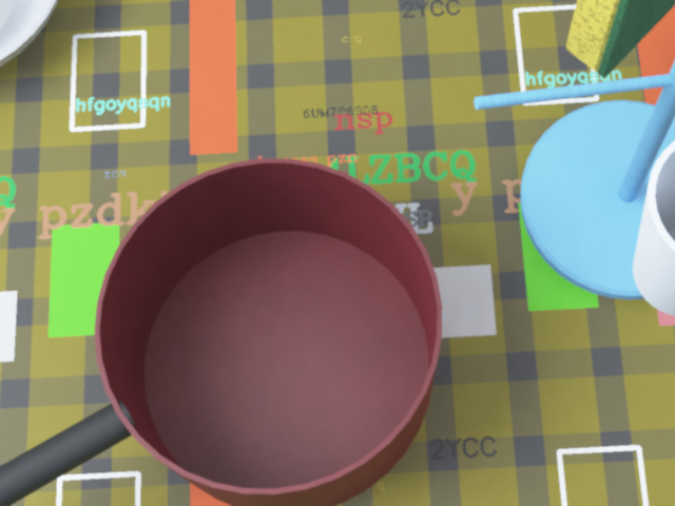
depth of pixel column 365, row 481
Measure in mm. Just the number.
742

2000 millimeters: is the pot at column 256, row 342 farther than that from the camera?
No

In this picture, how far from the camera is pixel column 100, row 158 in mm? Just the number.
869

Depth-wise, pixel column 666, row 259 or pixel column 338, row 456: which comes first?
pixel column 666, row 259

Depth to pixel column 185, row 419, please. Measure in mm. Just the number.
800

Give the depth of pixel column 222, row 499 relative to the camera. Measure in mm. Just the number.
754

